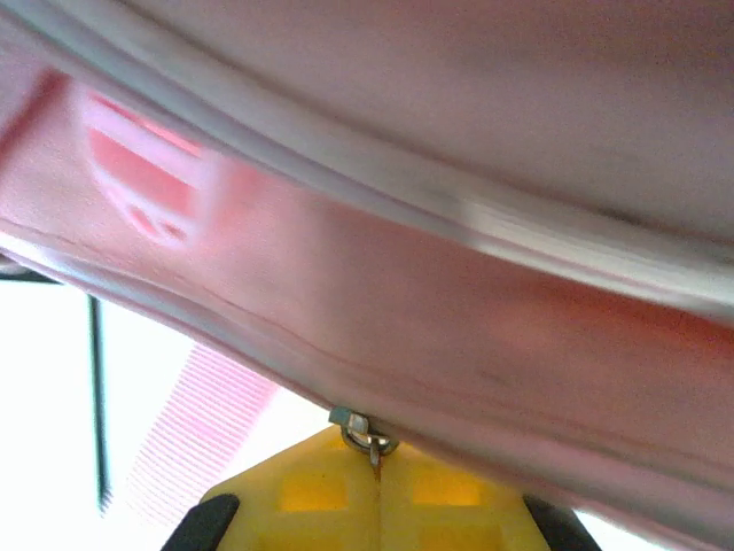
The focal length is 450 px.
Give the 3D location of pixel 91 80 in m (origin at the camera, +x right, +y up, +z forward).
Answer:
(-0.062, 0.045, 0.101)

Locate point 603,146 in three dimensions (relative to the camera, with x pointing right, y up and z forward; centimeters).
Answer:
(4.5, 2.6, 8.6)

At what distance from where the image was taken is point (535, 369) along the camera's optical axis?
9.2cm

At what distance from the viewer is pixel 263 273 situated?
0.102 m

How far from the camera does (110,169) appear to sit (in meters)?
0.105

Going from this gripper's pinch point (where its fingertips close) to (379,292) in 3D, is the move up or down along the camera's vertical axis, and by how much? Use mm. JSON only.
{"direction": "up", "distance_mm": 32}

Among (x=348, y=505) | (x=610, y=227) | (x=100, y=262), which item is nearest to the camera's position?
(x=348, y=505)

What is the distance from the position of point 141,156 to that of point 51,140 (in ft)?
0.077

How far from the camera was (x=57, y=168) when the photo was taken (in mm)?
107

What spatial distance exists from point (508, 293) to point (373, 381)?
33 mm

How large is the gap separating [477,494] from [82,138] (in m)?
0.112

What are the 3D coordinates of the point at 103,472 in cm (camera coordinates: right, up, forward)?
(-7.0, -5.1, 12.0)

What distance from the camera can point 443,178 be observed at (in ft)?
0.295

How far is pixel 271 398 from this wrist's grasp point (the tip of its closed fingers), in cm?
3.1

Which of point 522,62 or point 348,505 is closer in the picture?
point 348,505

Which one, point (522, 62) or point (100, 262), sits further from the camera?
point (100, 262)

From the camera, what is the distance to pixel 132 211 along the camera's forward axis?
4.17 inches

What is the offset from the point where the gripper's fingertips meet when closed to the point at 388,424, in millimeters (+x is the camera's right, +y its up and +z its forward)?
(2, 7, -8)

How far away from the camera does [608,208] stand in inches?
3.38

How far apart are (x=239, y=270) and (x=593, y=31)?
8.6 centimetres

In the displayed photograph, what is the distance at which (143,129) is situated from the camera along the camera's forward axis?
10.2 centimetres

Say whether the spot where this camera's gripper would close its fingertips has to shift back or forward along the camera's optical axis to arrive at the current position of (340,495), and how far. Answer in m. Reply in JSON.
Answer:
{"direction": "back", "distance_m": 0.024}

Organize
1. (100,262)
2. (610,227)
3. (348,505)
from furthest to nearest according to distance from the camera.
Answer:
(100,262) → (610,227) → (348,505)

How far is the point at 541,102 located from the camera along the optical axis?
0.087m

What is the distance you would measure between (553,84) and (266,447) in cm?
10.3

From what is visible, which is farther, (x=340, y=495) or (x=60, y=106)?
(x=60, y=106)
